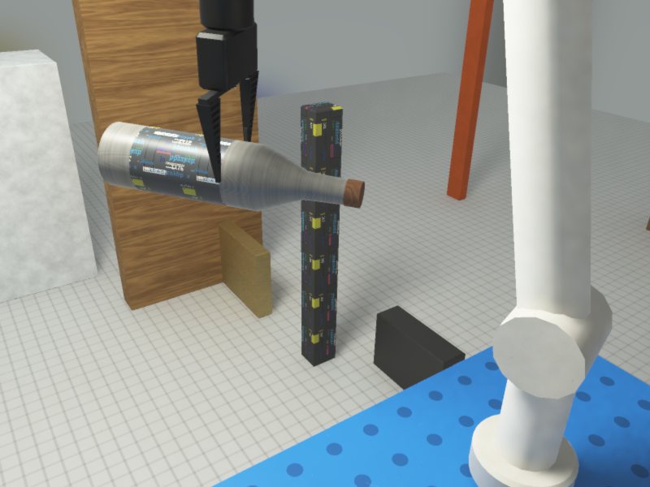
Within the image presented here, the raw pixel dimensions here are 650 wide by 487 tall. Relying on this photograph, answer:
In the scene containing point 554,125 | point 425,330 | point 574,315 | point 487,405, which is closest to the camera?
point 554,125

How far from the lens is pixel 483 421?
573 mm

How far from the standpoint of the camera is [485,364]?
2.304ft

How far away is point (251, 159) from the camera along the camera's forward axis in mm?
617

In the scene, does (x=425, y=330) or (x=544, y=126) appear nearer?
(x=544, y=126)

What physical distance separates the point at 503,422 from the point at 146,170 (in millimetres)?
453

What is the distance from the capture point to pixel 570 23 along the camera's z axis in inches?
14.59

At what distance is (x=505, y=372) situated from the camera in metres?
0.48

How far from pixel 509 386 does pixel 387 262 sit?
1.94 m

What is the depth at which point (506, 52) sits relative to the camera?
40.4cm

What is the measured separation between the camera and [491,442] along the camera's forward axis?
54.7 centimetres

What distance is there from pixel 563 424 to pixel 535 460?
0.04 meters

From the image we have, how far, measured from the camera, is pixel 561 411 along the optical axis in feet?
1.60

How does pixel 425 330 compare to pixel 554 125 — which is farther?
pixel 425 330

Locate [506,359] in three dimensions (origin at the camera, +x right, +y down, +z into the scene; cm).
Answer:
(14.9, 9.5, 47.0)

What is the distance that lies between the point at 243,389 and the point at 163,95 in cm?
96.6

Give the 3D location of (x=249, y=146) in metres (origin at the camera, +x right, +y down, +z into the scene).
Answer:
(-0.084, -0.107, 0.630)
